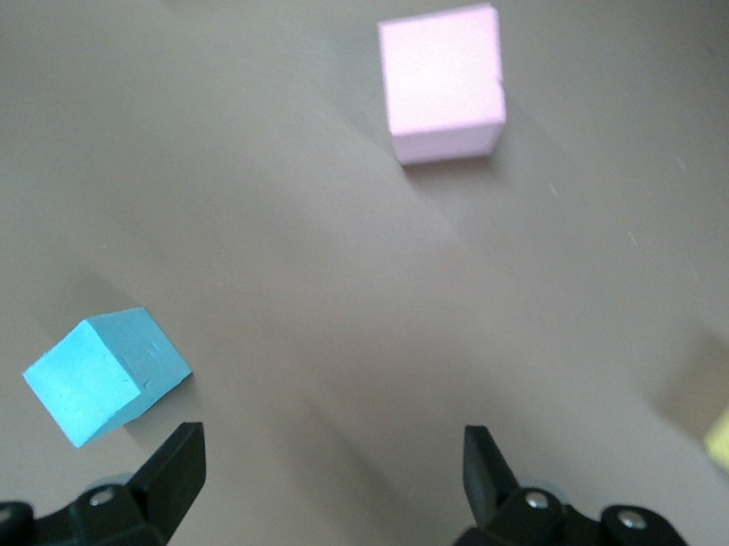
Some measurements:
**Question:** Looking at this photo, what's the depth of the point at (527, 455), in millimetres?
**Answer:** I'd estimate 291 millimetres.

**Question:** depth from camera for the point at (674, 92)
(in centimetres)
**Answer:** It's 27.3 centimetres away.

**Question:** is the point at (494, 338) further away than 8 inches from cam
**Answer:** Yes.

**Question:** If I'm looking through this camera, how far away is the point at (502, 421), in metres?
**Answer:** About 0.293 metres.

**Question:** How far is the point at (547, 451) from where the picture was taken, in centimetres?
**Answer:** Depth: 28.9 centimetres.

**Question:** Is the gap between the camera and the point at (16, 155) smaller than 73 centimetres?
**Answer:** Yes.

